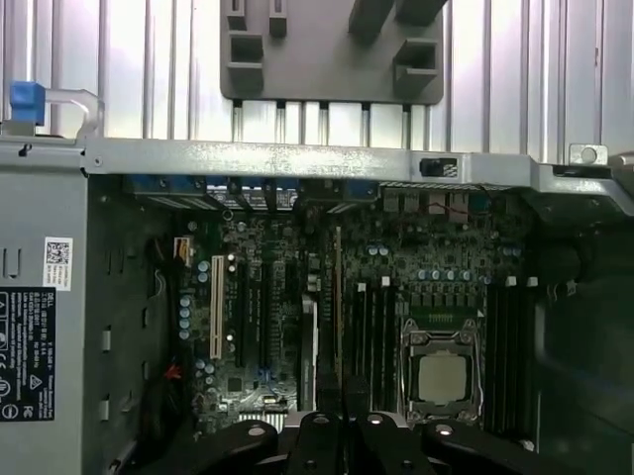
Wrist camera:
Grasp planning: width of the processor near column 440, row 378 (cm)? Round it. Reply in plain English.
For the processor near column 440, row 378, the width is 4 centimetres.
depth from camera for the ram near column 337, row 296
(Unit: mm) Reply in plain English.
From the viewpoint of this photo, the ram near column 337, row 296 is 342 millimetres away.
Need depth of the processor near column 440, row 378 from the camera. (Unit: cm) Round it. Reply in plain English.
The processor near column 440, row 378 has a depth from the camera of 34 centimetres.
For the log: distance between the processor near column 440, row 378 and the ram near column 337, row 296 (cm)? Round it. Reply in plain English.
The real-world distance between the processor near column 440, row 378 and the ram near column 337, row 296 is approximately 12 centimetres.
